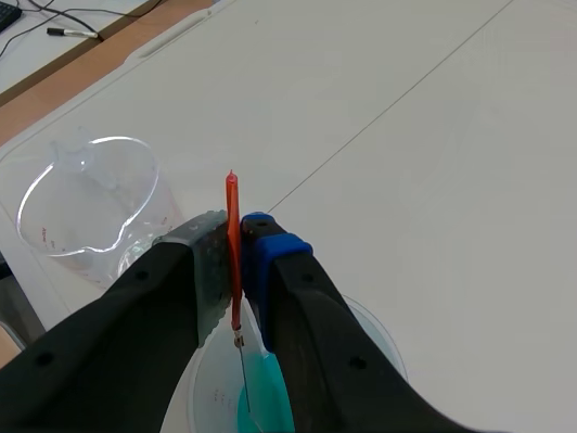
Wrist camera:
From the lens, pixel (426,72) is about 0.397 metres away.
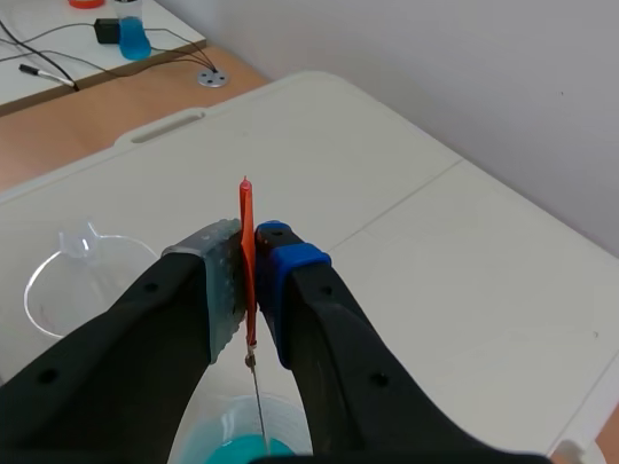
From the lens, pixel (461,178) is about 0.565 metres away.
